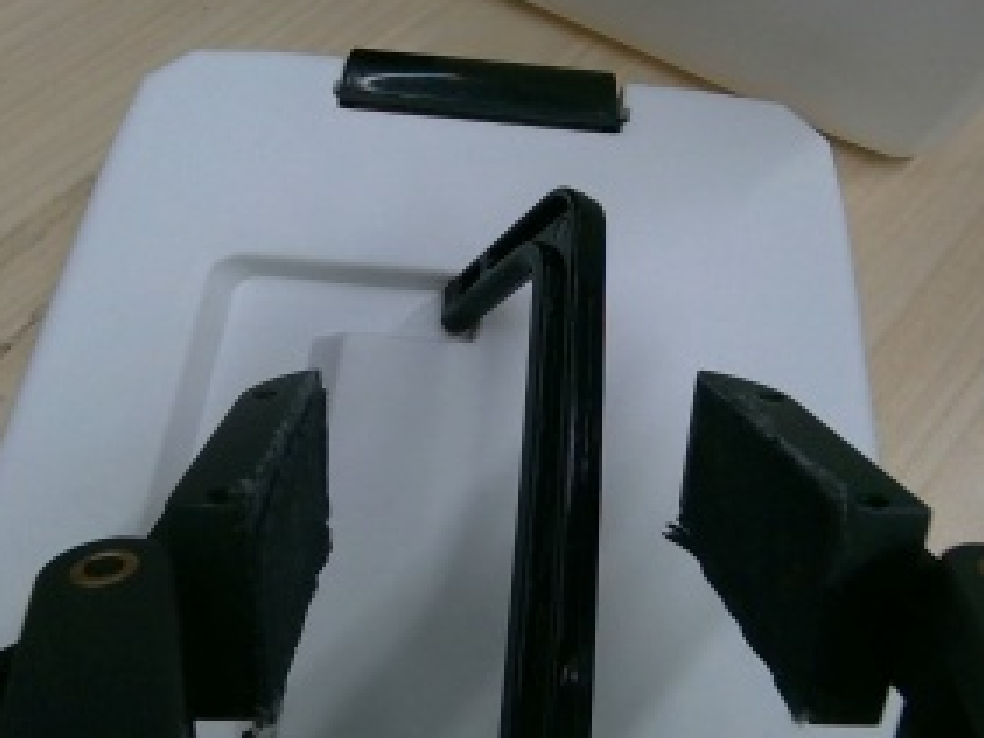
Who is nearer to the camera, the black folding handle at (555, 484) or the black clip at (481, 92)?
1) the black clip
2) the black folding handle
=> 2
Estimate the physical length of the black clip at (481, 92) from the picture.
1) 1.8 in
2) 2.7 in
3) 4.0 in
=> 2
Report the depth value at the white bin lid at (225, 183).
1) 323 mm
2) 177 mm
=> 2
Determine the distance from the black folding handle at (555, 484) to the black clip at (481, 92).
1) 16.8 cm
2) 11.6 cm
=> 2
